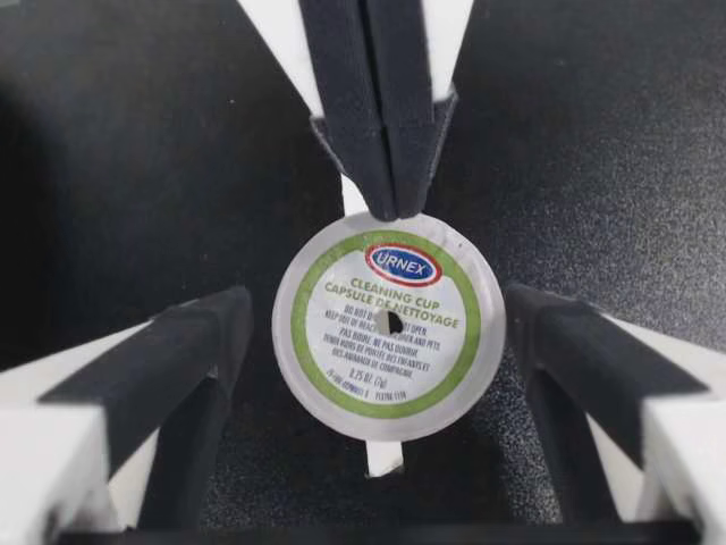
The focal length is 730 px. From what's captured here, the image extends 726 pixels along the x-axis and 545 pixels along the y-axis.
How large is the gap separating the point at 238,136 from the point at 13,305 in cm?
7.8

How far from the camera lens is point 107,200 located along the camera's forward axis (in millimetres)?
201

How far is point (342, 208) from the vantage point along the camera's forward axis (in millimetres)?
197

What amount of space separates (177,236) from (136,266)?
0.045 ft

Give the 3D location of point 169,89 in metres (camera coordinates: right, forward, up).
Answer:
(-0.061, 0.205, 0.051)

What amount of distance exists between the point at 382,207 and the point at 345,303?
2.4cm

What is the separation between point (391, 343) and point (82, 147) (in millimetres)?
112

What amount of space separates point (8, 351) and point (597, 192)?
165mm

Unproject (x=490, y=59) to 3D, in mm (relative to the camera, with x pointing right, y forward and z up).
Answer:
(29, 200, 58)

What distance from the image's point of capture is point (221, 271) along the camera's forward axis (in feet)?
0.644

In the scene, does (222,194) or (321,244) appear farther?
(222,194)

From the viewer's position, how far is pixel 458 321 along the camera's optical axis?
0.504 feet

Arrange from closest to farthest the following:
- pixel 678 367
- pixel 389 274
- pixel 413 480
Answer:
pixel 678 367, pixel 389 274, pixel 413 480

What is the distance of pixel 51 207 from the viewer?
0.663ft

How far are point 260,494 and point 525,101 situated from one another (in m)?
0.126

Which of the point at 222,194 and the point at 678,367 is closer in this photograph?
the point at 678,367

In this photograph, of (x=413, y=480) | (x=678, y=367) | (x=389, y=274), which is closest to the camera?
(x=678, y=367)

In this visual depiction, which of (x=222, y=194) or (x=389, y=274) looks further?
(x=222, y=194)

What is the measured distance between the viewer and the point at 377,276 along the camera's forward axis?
0.158 metres

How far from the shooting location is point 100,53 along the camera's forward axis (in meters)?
0.208

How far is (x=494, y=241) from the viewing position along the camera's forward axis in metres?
0.193

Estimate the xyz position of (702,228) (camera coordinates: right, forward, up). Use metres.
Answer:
(0.083, 0.190, 0.011)

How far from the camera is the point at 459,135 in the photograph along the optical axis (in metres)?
0.198
